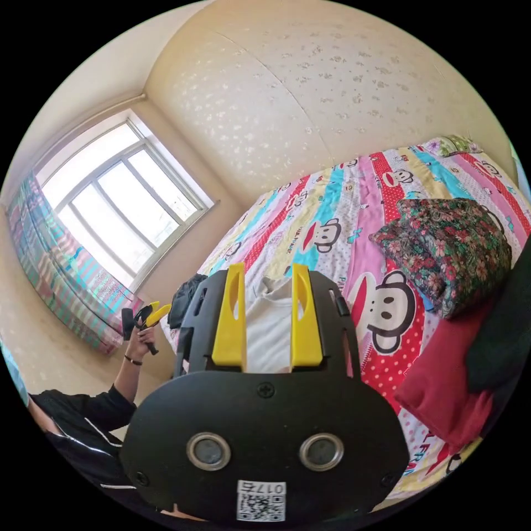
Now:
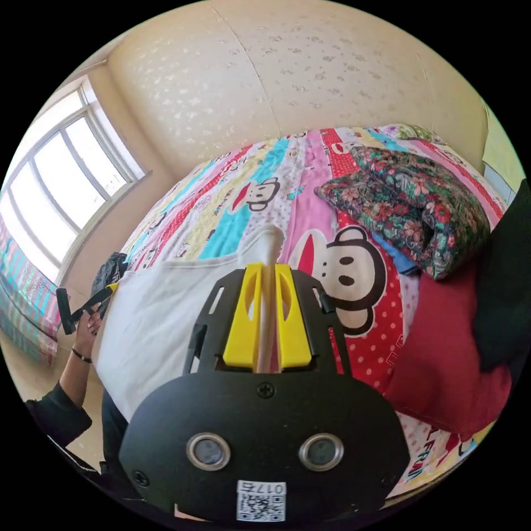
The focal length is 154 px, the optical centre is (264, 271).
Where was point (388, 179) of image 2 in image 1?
[420, 238]
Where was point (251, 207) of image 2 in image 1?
[319, 248]
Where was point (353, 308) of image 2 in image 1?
[387, 335]
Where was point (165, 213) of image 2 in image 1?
[239, 242]
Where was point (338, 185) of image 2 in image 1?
[387, 235]
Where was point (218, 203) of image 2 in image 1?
[290, 241]
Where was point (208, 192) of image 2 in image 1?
[278, 228]
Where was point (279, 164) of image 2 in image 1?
[337, 201]
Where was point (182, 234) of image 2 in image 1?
[261, 266]
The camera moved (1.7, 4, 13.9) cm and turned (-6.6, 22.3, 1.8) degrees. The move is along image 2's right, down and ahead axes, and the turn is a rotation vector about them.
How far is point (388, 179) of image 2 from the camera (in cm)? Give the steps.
In image 1: (420, 238)
Lens distortion: too large to triangulate
Estimated depth ≈ 17.6 cm
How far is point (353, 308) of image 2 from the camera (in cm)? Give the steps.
In image 1: (387, 335)
Lens distortion: too large to triangulate
Estimated depth ≈ 20.1 cm
